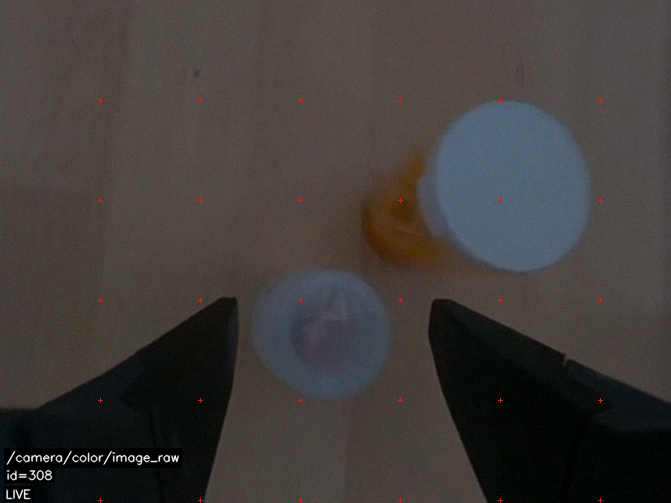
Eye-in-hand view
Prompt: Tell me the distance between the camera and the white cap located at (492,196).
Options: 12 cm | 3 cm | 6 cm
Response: 12 cm

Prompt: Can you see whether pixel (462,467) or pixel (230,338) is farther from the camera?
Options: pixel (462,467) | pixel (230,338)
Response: pixel (462,467)

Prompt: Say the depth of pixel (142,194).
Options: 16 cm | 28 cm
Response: 16 cm

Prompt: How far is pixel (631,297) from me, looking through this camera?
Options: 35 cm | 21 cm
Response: 21 cm

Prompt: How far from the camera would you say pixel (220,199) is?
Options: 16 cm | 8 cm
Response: 16 cm

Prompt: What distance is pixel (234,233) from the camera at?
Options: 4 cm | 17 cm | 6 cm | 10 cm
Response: 17 cm

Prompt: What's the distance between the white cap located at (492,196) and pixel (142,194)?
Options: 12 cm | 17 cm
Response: 12 cm

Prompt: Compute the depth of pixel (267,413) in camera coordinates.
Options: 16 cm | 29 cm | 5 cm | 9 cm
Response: 16 cm

